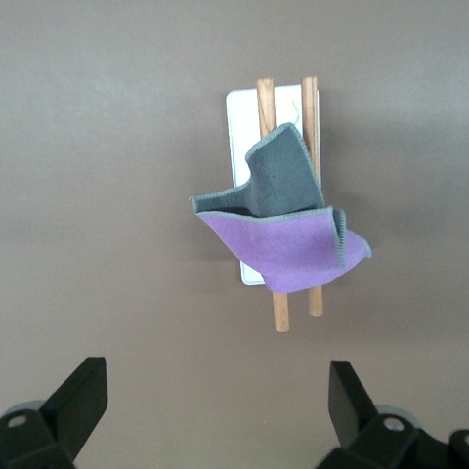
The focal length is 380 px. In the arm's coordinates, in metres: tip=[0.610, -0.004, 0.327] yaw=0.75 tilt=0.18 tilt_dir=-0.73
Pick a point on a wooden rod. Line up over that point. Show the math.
Wooden rod: at (265, 85)
Spot straight below the gripper: (229, 239)
Error right in the picture ≈ 0.035 m
Error up in the picture ≈ 0.143 m
Picture right, in the arm's axes = (cos(yaw), sin(yaw)) = (cos(0.75), sin(0.75)) = (0.732, 0.682)
Picture up, in the arm's axes = (-sin(yaw), cos(yaw)) = (-0.682, 0.732)
Move = error right × picture right + error up × picture up = 0.035 × (0.732, 0.682) + 0.143 × (-0.682, 0.732) = (-0.072, 0.129) m
New position = tip + move = (0.610, -0.004) + (-0.072, 0.129) = (0.538, 0.125) m
Distance to move = √((-0.072)² + 0.129²) = 0.148 m
Lined up before moving (within 0.02 m)? 0.148 ≥ 0.02, so no
